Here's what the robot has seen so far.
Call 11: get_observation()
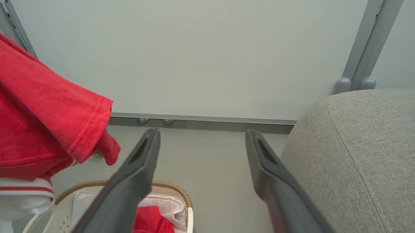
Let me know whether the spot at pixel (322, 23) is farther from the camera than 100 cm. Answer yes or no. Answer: no
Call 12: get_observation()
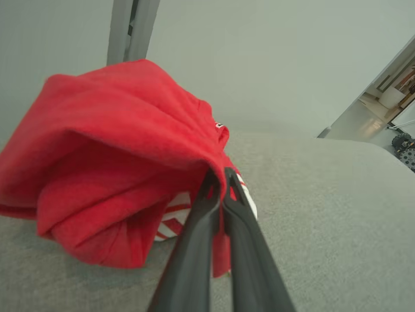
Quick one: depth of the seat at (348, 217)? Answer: about 30 cm
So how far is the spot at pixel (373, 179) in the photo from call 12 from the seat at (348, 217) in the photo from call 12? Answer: about 21 cm
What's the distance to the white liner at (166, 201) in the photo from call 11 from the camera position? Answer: about 46 cm
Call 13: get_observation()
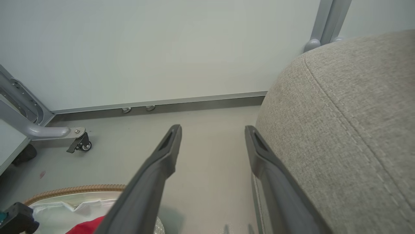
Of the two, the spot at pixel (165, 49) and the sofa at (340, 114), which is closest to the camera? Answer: the sofa at (340, 114)
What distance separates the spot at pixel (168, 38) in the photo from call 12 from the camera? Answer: about 47 cm
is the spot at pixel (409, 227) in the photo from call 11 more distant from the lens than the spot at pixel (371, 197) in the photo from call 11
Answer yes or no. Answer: no
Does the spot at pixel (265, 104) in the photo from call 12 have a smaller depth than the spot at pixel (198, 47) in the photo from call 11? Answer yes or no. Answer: no
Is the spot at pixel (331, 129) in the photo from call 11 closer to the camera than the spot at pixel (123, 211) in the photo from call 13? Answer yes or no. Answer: no
